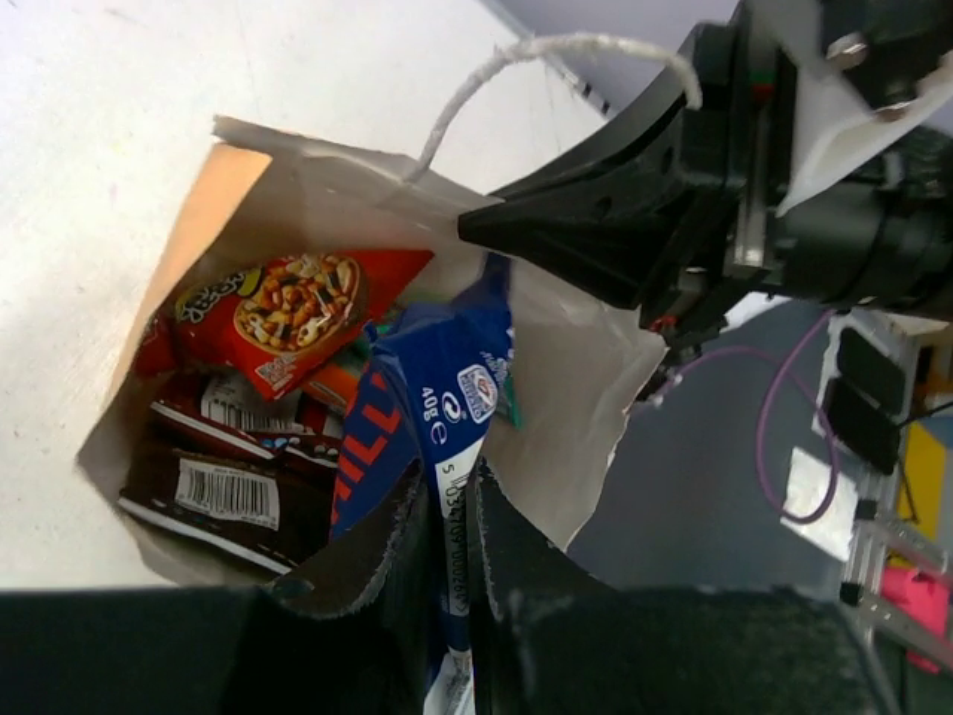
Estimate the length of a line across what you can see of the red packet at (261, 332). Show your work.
Actual size: about 15.2 cm
Edges: (150, 376), (418, 272)
Apparent size = sqrt((418 - 150)^2 + (376 - 272)^2) = 287 px
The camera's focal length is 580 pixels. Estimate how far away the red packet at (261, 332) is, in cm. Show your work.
Distance = focal length * actual size / apparent size = 580 * 15.2 / 287 = 30.7 cm
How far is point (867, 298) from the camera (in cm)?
19.1
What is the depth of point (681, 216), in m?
0.172
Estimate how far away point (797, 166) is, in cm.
14.5
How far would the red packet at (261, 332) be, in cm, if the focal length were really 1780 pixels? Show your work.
Distance = focal length * actual size / apparent size = 1780 * 15.2 / 287 = 94.3 cm
